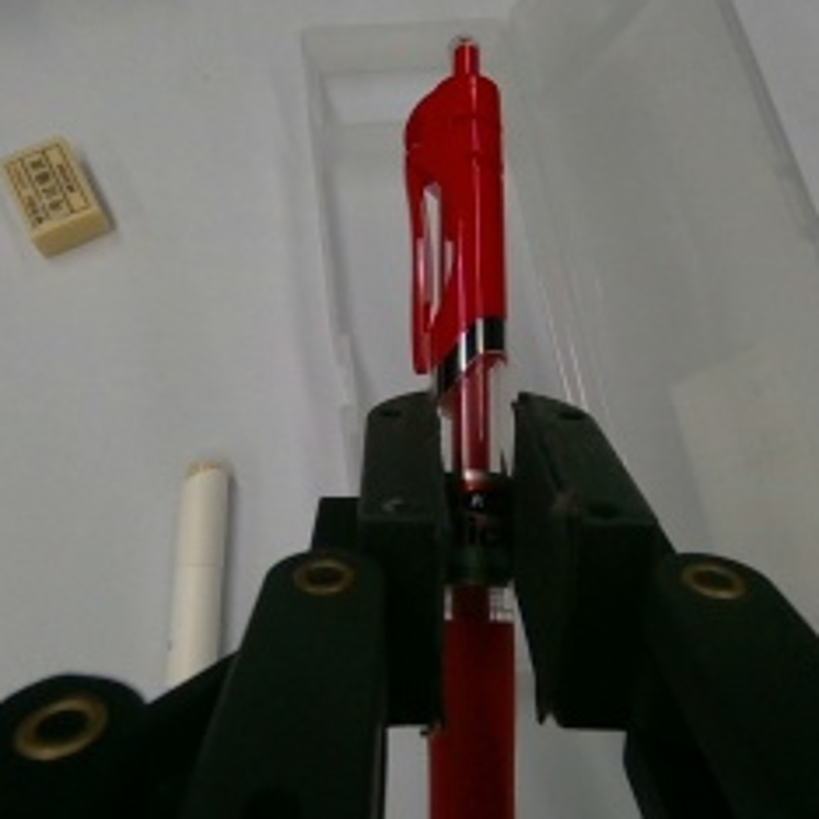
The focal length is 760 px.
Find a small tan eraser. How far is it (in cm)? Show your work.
Location: (50, 190)
Edges: (29, 147), (77, 244)
Span in pixels = sqrt((77 - 29)**2 + (244 - 147)**2) = 108 px
True span ~ 3.5 cm
Depth = focal length * true span / span in pixels = 760 * 3.5 / 108 = 24.6 cm
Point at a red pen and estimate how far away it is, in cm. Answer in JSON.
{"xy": [453, 131], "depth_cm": 9.8}
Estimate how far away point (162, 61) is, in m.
0.274
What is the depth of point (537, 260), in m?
0.251
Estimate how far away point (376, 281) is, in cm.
24.5
